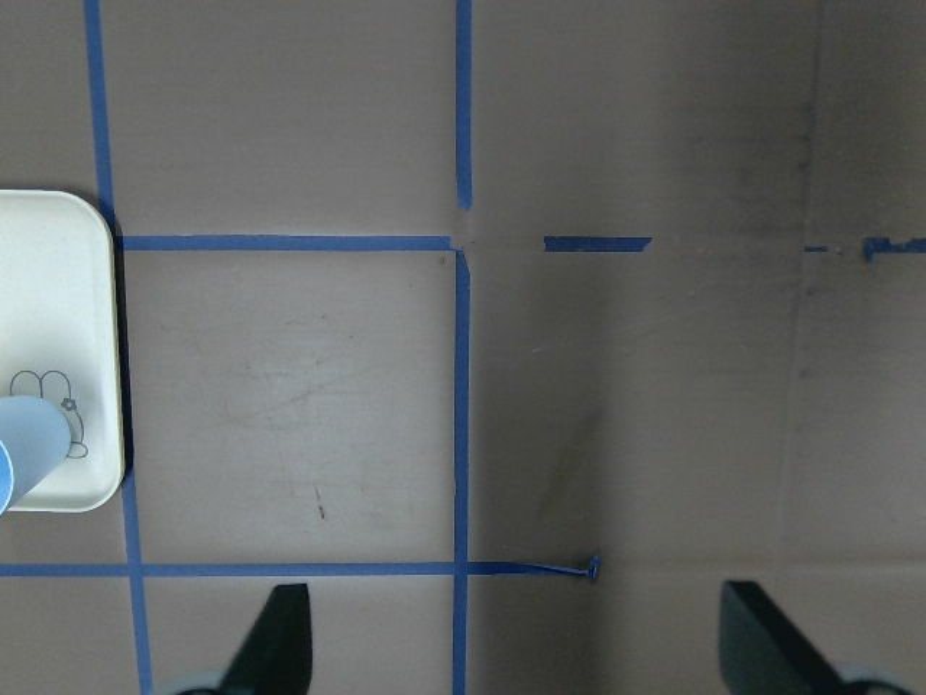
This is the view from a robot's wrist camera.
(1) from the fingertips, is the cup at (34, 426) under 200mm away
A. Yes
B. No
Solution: B.
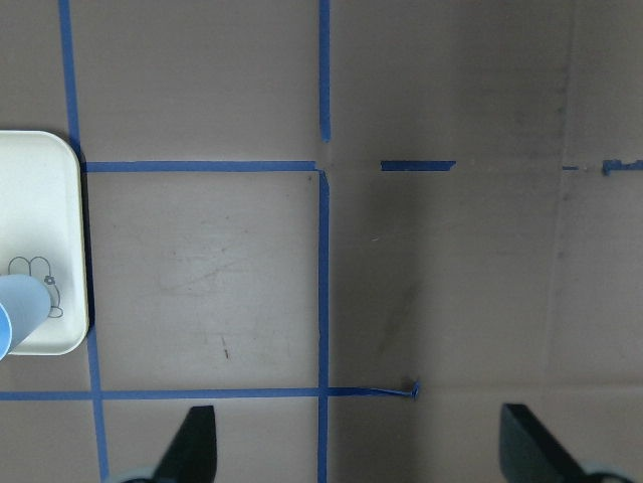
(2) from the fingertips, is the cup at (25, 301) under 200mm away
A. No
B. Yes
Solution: A.
